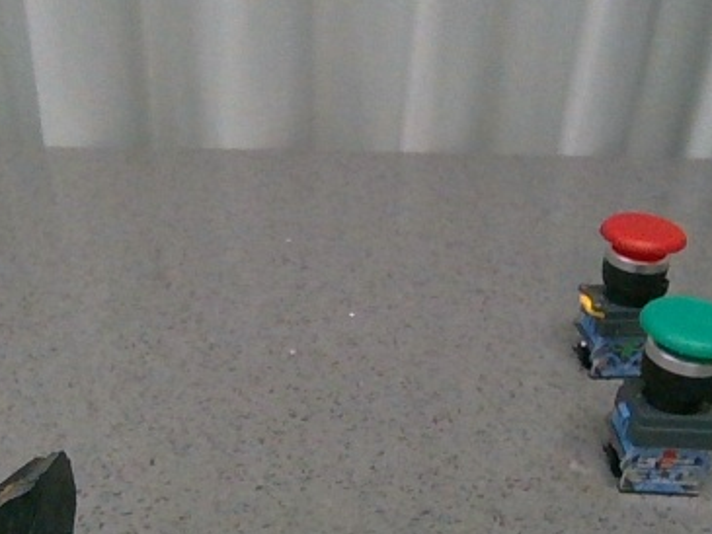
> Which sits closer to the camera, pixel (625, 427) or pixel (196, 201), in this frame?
Pixel (625, 427)
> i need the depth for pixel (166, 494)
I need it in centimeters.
Approx. 30.3 centimeters
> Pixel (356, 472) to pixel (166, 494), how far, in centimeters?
Approx. 7.7 centimeters
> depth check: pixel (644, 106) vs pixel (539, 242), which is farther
Pixel (644, 106)
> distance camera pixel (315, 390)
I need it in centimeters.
Approx. 37.1 centimeters
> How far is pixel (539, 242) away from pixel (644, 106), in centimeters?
Approx. 25.1 centimeters
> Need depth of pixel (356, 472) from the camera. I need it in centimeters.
Approx. 31.9 centimeters
